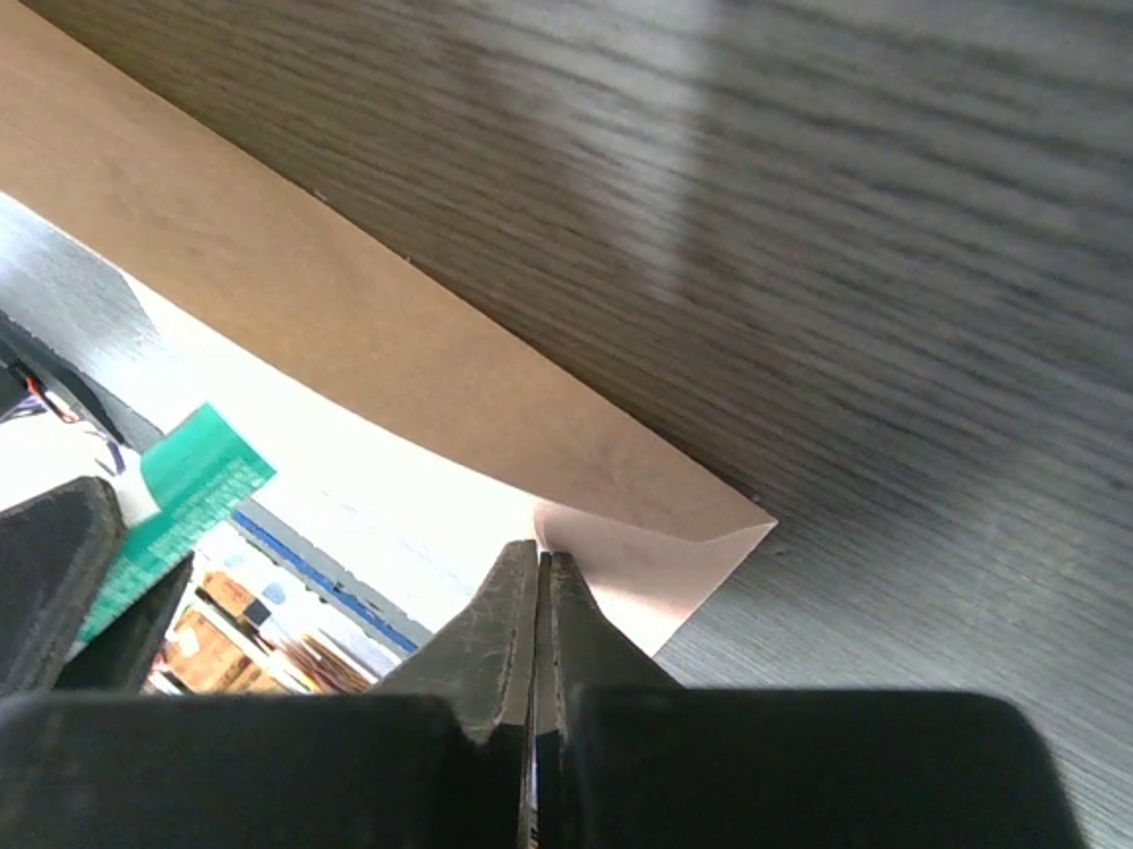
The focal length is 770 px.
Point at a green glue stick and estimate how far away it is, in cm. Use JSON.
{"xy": [201, 471], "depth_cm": 14.2}
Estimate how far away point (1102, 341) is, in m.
0.051
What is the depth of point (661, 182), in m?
0.065
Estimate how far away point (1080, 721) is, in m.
0.084
